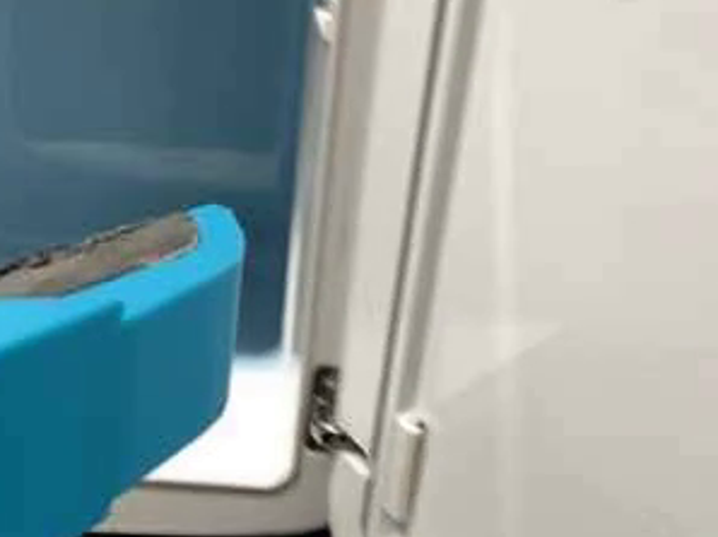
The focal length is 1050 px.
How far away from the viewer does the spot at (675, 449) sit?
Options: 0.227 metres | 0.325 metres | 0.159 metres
0.227 metres
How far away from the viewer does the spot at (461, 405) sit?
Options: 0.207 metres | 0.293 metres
0.293 metres
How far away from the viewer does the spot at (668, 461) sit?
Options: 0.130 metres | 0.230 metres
0.230 metres
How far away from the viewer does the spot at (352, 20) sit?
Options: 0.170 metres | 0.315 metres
0.315 metres
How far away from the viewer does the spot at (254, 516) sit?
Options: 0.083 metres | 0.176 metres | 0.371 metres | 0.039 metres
0.371 metres
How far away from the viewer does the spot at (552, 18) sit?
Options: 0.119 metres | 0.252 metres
0.252 metres
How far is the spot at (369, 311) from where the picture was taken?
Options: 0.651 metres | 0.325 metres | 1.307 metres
0.325 metres
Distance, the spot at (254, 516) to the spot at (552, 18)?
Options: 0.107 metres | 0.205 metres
0.205 metres
